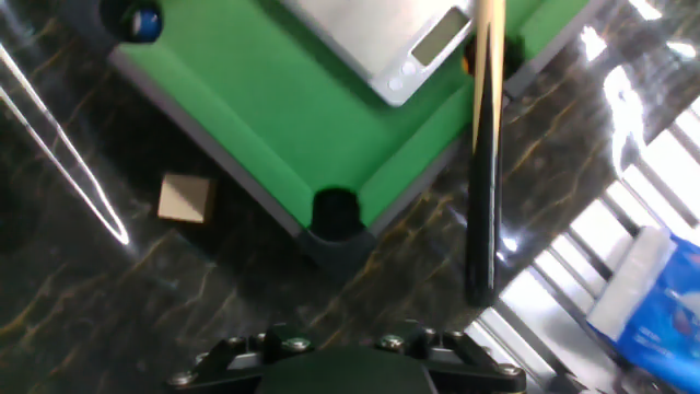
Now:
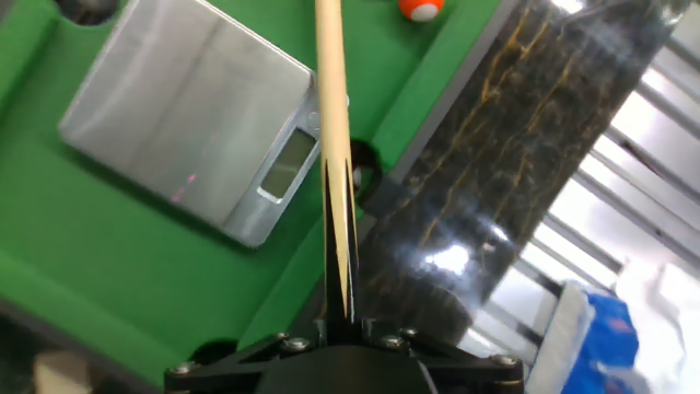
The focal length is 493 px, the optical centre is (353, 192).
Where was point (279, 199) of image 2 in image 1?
[424, 68]
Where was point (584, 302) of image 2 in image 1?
[666, 237]
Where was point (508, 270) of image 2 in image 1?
[594, 203]
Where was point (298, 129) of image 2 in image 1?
[454, 8]
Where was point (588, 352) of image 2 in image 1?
[665, 281]
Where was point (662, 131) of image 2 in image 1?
out of view
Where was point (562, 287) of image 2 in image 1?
[640, 229]
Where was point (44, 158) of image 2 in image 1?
out of view
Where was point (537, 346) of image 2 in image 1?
[607, 280]
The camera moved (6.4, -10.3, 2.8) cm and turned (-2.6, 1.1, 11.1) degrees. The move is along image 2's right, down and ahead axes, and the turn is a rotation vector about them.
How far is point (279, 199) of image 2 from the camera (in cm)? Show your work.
Match in image 1: (424, 68)
Lens distortion: small
With the camera's turn undone = (424, 68) rotated by (2.6, -1.1, -11.1) degrees = (388, 34)
Shift in y = 34 - 199 = -165 px
Pixels from centre = 34 - 192 = -158 px
Depth = (focal length * move down - pixels from centre * move ahead) / shift = (493 * (-10.3) - (-158) * 2.8) / (-165) = (-5077.9 - (-442.4)) / (-165) = -4635.5 / (-165) = 28.1 cm
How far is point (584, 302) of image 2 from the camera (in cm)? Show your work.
Match in image 1: (666, 237)
Lens distortion: small
With the camera's turn undone = (666, 237) rotated by (2.6, -1.1, -11.1) degrees = (653, 155)
Shift in y = 155 - 302 = -147 px
Pixels from centre = 155 - 192 = -37 px
Depth = (focal length * move down - pixels from centre * move ahead) / shift = (493 * (-10.3) - (-37) * 2.8) / (-147) = (-5077.9 - (-103.6)) / (-147) = -4974.3 / (-147) = 33.8 cm
